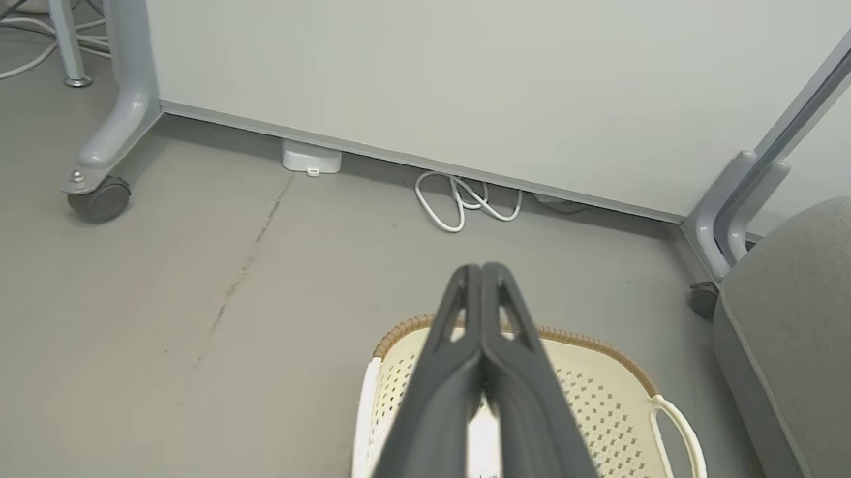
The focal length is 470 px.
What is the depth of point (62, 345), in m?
0.47
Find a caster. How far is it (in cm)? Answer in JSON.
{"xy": [101, 204], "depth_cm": 57.4}
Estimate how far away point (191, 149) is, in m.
0.73
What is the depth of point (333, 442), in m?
0.49
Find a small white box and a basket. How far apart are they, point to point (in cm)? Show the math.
Small white box: at (307, 159), depth ≈ 77.0 cm
Basket: at (613, 398), depth ≈ 51.3 cm
Gap in the image plane ≈ 53.2 cm
Depth gap = 77.0 - 51.3 = 25.7 cm
Total distance = √(gap in the image plane² + depth gap²) = √(53.2² + 25.7²) = 59.1 cm
